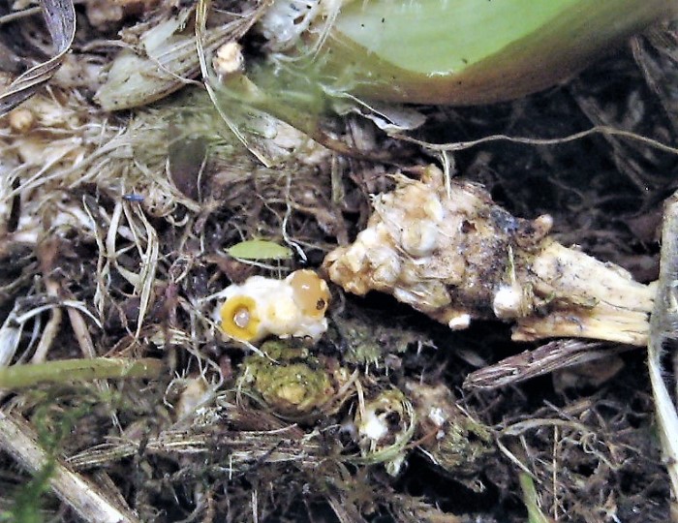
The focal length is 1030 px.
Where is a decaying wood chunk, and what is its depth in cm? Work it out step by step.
Pixel: (486, 265)
Edges: (364, 230), (649, 312)
Size in pixels = sqrt((649 - 364)^2 + (312 - 230)^2) = 297 px
Real size: about 1.6 cm
Depth = focal length * real size / size in pixels = 1030 * 1.6 / 297 = 5.5 cm
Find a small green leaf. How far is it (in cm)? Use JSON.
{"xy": [260, 250], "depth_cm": 5.6}
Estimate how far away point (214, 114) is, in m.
0.057
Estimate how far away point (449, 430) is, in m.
0.056
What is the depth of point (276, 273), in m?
0.057
